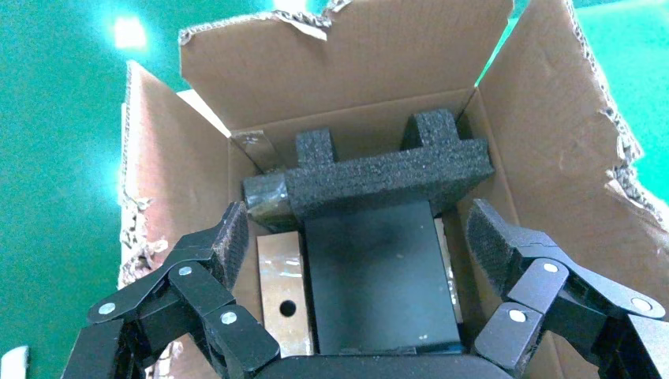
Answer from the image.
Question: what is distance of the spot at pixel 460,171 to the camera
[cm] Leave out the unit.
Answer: 25.6

